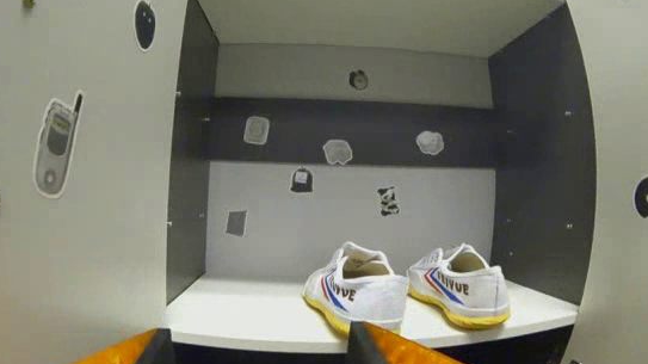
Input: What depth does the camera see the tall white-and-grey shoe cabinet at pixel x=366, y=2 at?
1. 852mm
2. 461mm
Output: 2.
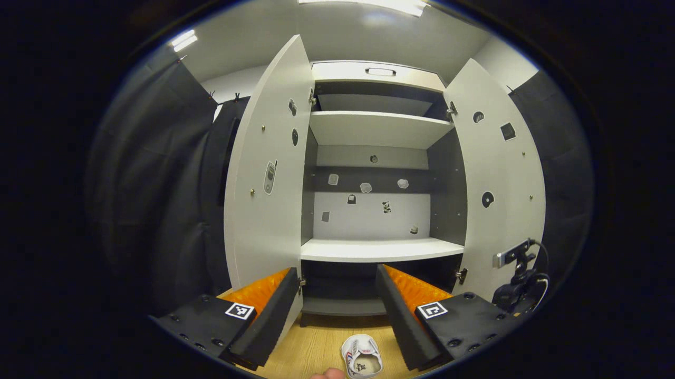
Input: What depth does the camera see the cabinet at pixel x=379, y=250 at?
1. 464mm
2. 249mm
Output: 1.
